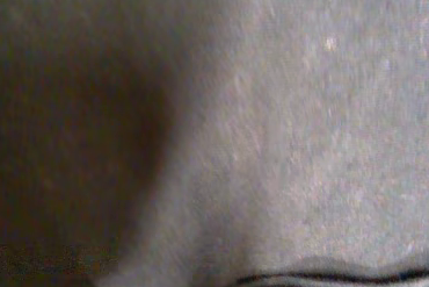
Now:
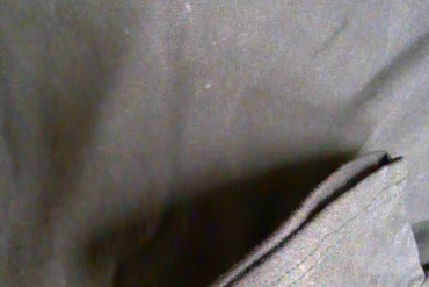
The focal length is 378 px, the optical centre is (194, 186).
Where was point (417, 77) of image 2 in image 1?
out of view
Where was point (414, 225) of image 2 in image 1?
out of view
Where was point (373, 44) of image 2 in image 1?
out of view
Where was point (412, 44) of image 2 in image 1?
out of view
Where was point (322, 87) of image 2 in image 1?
out of view
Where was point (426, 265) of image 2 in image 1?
out of view
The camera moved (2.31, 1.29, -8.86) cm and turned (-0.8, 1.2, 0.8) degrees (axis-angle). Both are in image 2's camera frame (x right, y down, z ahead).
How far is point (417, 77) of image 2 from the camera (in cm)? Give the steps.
In image 1: out of view, so can't triangulate
Estimated depth ~ 20.5 cm
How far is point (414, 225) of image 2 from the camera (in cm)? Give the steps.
In image 1: out of view, so can't triangulate
Estimated depth ~ 24.6 cm
